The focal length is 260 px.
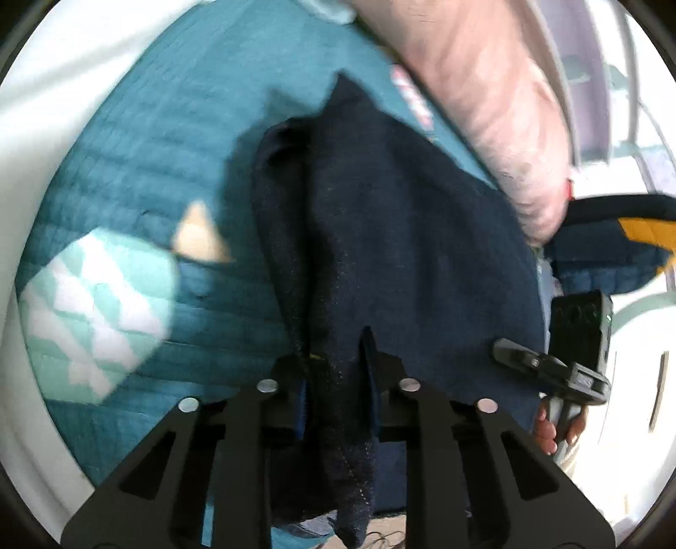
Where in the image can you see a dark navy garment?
(402,232)

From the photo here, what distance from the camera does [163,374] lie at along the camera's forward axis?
10.5cm

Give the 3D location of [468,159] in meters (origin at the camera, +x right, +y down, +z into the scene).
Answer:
(0.251, -0.218, 0.420)

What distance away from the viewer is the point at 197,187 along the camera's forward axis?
124 mm

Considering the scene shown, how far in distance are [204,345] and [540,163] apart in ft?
1.96

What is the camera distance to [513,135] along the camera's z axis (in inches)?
12.57

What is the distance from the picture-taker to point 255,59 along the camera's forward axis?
149mm

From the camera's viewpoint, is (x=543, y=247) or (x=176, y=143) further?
(x=543, y=247)

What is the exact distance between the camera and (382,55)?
29.6cm

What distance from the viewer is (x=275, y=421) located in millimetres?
66

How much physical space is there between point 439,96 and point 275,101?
10.84 inches

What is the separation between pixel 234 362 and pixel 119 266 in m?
0.08

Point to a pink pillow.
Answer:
(485, 105)

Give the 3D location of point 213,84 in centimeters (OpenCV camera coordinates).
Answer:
(-8.6, -12.9, 12.7)

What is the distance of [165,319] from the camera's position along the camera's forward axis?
110 mm

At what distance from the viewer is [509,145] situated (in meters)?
0.34

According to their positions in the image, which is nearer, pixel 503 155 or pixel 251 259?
pixel 251 259

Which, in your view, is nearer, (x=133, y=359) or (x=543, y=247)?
(x=133, y=359)

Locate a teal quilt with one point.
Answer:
[148,148]

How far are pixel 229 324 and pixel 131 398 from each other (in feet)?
0.24
